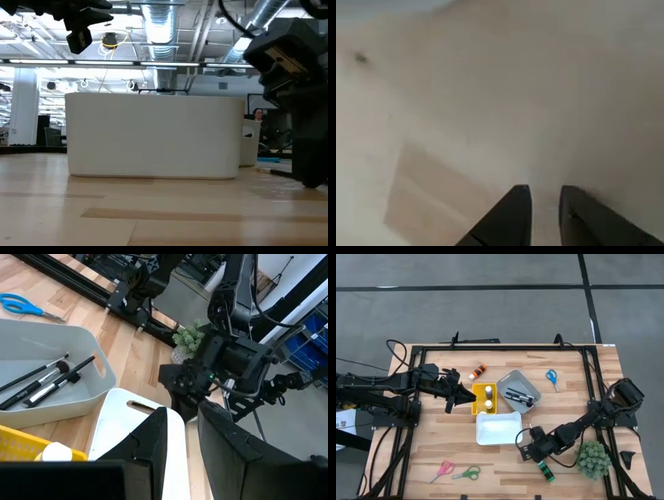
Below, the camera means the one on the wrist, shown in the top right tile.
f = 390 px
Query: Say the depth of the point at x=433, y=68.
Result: About 12.5 centimetres.
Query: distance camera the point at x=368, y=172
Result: About 14.9 centimetres.
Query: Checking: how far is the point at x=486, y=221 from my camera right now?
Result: About 8.0 centimetres.
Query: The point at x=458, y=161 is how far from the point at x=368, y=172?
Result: About 4.3 centimetres.
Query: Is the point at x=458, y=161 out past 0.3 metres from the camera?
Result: No.
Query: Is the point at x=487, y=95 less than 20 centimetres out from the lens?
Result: Yes.
